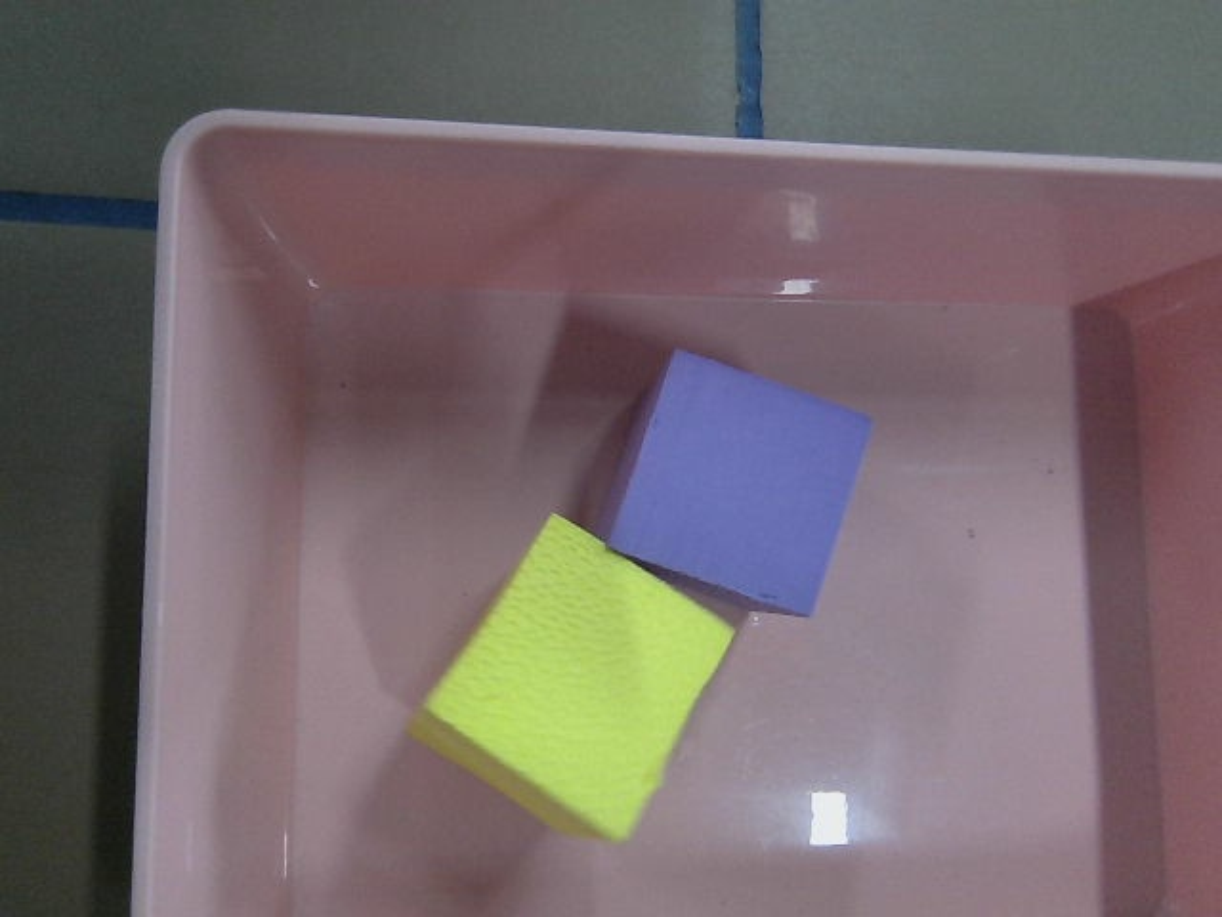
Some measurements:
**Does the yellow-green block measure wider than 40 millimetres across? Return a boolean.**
True

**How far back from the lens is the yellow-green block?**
~236 millimetres.

